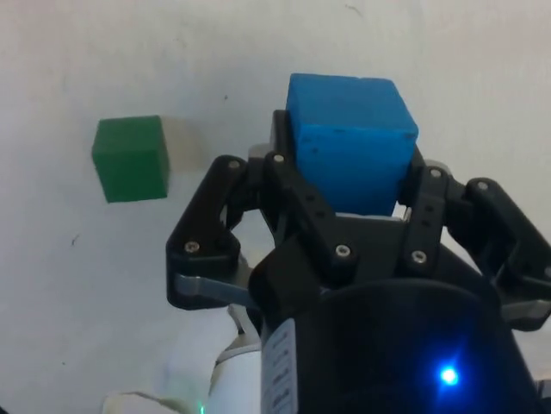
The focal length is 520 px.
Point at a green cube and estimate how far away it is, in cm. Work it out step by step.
Position in the image: (129, 150)
Edge pixels: (126, 118), (134, 200)
Size in the image = √((134 - 126)² + (200 - 118)²) = 82 px
Physical size ≈ 6.7 cm
Distance from the camera = focal length · physical size / size in the image = 520 · 6.7 / 82 = 42.5 cm
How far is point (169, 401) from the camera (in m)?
0.70
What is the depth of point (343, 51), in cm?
41.5
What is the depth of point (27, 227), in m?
0.50
